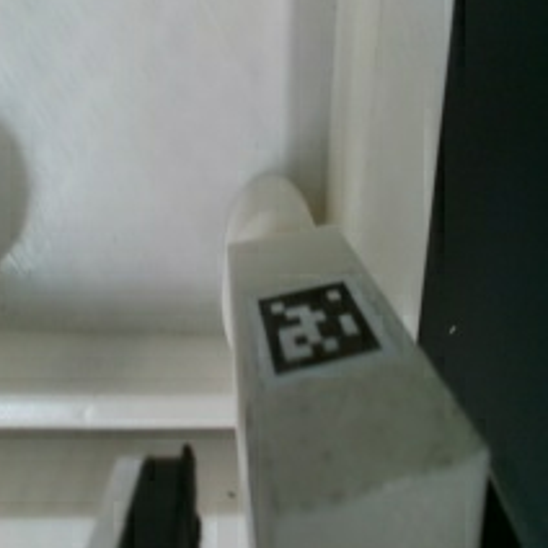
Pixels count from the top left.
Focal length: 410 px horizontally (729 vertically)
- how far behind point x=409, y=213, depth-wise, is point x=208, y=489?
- 2.1 cm
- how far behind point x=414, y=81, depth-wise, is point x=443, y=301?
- 4.6 cm
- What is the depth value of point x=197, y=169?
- 14.2 cm
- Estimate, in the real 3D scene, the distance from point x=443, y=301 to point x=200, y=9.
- 11.0 cm
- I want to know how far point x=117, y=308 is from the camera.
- 15.0 cm
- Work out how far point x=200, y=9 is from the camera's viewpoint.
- 13.2 cm
